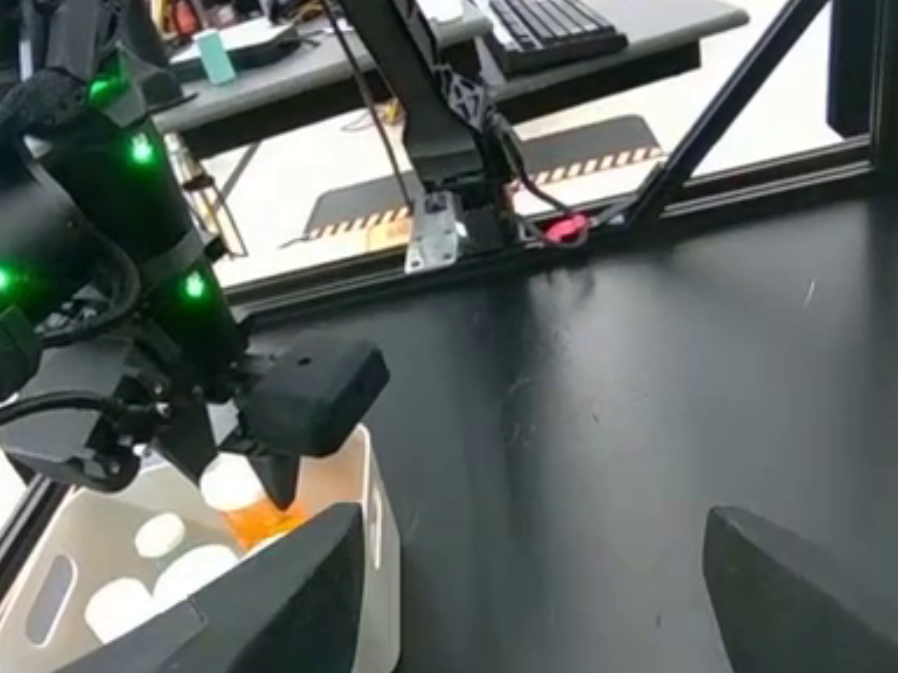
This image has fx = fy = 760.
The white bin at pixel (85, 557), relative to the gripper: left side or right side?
left
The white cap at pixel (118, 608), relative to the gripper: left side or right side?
left
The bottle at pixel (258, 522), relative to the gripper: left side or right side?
left
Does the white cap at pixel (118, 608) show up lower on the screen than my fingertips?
yes
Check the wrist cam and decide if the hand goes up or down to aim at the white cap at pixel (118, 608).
down
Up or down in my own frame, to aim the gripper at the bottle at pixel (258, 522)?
down
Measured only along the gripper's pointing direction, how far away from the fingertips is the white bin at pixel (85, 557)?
29.3cm
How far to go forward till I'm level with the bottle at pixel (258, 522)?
25.4cm
